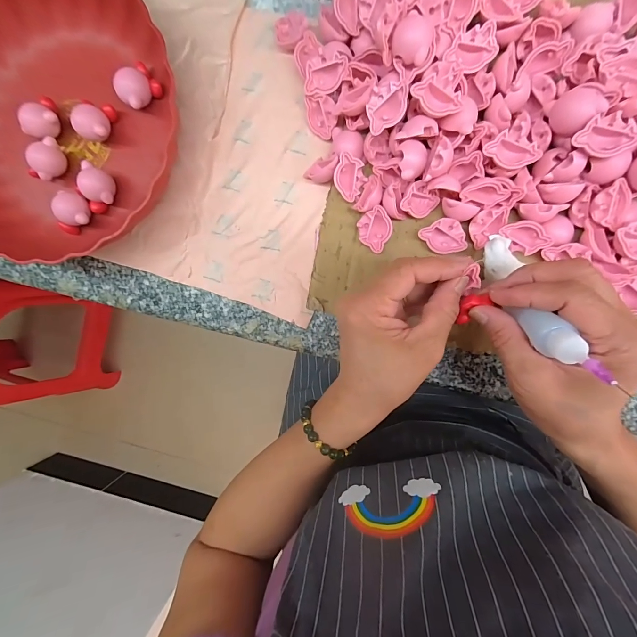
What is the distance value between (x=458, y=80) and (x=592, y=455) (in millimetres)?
279

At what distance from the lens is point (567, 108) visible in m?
0.233

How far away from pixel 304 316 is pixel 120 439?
1235mm

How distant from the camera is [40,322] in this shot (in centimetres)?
130.4

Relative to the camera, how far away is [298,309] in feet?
0.992

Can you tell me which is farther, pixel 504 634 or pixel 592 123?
pixel 592 123

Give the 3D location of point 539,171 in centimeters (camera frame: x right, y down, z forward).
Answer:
(17.0, -11.3, 25.3)

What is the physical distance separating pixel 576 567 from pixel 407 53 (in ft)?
1.087

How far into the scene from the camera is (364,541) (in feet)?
0.645

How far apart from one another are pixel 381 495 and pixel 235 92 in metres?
0.355

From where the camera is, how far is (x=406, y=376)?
0.714 ft

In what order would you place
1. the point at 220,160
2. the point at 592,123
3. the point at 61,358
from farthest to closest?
the point at 61,358 > the point at 220,160 > the point at 592,123

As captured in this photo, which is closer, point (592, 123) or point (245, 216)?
point (592, 123)

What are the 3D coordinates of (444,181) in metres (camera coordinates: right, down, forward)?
(0.096, -0.105, 0.251)

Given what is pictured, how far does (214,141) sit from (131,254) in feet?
0.441

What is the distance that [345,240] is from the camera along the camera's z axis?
292mm

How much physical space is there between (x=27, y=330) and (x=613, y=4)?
171.7cm

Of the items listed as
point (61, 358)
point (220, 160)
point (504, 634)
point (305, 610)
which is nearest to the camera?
point (504, 634)

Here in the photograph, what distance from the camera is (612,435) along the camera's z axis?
207 mm

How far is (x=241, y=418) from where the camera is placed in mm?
1351

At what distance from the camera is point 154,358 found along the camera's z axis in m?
1.207

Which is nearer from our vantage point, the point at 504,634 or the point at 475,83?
the point at 504,634

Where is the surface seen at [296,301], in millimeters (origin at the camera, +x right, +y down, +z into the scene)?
(-20, -16, 302)
